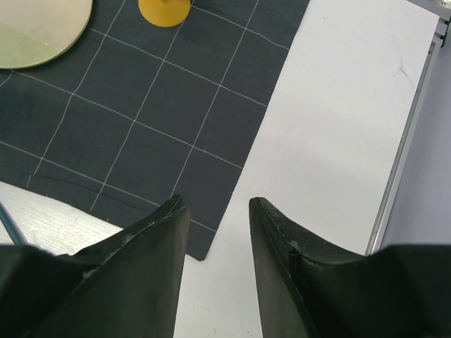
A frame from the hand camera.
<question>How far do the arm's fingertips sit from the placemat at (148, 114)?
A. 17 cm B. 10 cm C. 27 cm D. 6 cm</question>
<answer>C</answer>
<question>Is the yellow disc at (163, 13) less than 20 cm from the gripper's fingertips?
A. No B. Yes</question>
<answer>A</answer>
